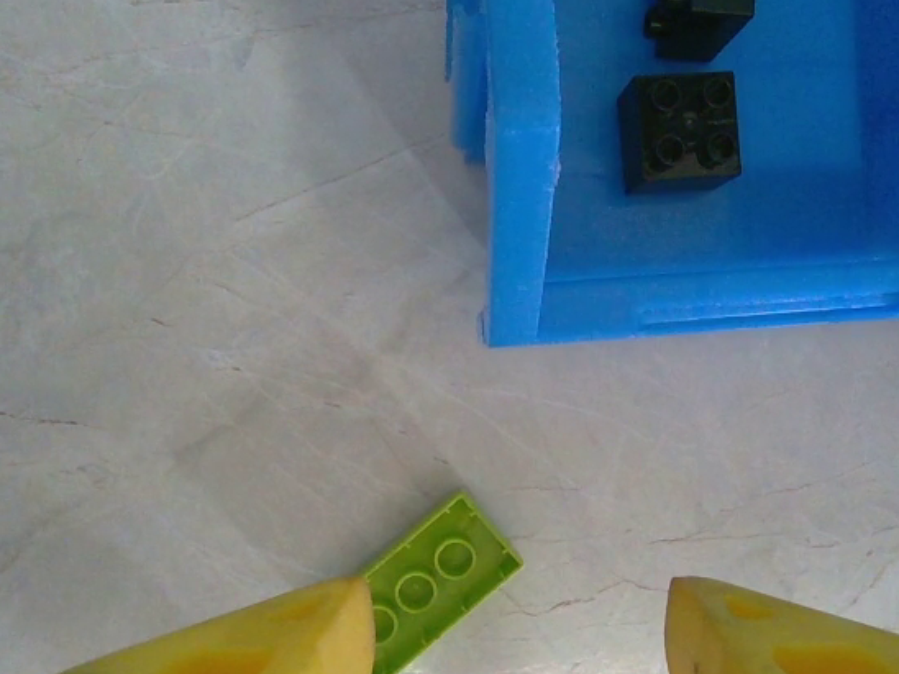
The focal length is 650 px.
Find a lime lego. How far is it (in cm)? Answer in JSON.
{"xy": [438, 576], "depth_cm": 20.3}
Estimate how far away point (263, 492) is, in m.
0.206
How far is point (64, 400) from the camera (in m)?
0.198
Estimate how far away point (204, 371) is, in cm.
20.3
